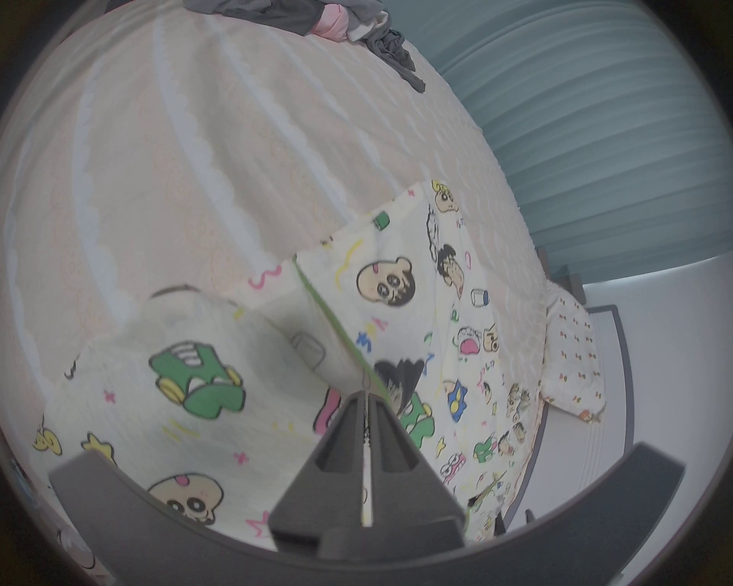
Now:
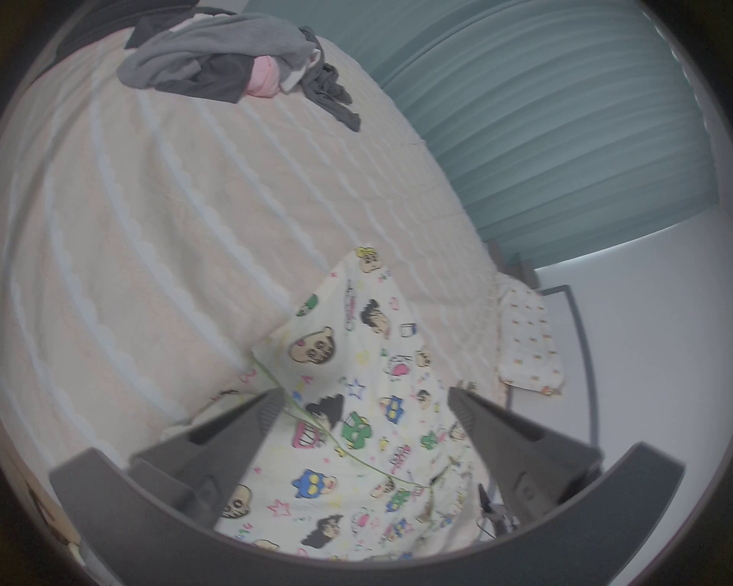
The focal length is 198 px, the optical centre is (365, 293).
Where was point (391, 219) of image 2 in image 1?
[459, 177]
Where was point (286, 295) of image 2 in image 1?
[343, 195]
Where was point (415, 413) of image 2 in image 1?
[478, 411]
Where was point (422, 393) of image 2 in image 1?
[484, 386]
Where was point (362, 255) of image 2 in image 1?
[437, 189]
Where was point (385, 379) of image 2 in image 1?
[453, 354]
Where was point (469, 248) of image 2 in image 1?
[523, 243]
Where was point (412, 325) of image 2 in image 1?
[485, 293]
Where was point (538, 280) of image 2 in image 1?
[585, 297]
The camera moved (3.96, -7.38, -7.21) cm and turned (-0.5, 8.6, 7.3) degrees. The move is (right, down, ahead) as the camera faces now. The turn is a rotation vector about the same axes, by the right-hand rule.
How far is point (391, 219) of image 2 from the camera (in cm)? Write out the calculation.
Same point in image 1: (459, 177)
Lens distortion: too large to triangulate
Depth ≈ 38.9 cm
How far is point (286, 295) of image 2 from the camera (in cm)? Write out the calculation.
Same point in image 1: (343, 195)
Lens distortion: small
Without the rotation = (343, 195) rotated by (0.5, -8.6, -7.3) degrees = (299, 195)
Shift in y = 195 − 295 = -100 px
Pixels from centre = 195 − 293 = -98 px
Depth = (focal length × move down − pixels from centre × move ahead) ÷ shift = (198 × (-7.38) − (-98) × (-7.21)) ÷ (-100) = (-1461.24 − 706.58) ÷ (-100) = -2167.82 ÷ (-100) = 21.7 cm
